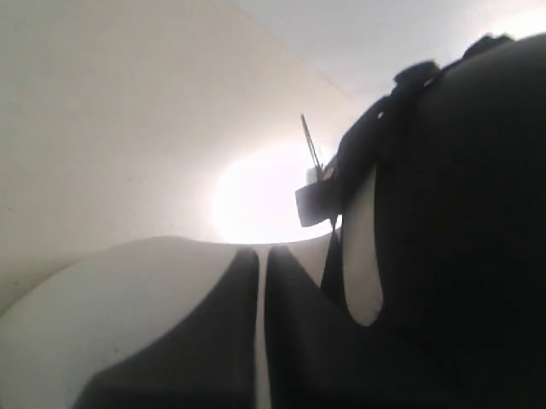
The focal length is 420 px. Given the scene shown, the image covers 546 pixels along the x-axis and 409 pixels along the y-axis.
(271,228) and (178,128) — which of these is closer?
(178,128)

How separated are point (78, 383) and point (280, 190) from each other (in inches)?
20.01

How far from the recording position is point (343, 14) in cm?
75.0

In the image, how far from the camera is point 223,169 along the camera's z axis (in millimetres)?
543

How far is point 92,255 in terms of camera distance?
310 mm

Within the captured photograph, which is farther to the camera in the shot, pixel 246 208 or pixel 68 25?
pixel 246 208

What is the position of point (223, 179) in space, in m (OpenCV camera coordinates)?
(-0.060, -0.008, 0.536)

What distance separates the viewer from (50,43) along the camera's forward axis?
0.335 metres

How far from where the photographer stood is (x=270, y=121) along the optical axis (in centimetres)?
74.3

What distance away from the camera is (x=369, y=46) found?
88.3cm

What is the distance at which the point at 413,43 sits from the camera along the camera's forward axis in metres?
0.909

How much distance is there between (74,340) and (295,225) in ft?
1.703

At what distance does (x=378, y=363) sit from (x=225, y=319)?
2.9 centimetres

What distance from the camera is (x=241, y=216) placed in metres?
0.551

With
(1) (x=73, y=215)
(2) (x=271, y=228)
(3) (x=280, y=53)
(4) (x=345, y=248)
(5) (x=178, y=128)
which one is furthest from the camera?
(3) (x=280, y=53)

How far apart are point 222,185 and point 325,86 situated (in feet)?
2.377

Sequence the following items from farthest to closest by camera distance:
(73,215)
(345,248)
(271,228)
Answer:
1. (271,228)
2. (73,215)
3. (345,248)

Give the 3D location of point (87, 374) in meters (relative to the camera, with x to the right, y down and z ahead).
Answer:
(-0.097, 0.100, 0.224)

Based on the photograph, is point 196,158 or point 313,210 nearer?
point 313,210

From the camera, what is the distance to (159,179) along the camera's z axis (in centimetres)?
41.3

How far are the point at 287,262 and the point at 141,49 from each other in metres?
0.399

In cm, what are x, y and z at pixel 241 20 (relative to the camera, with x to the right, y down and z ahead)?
(-5.0, -28.4, 72.8)

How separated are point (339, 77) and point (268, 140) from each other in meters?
0.414
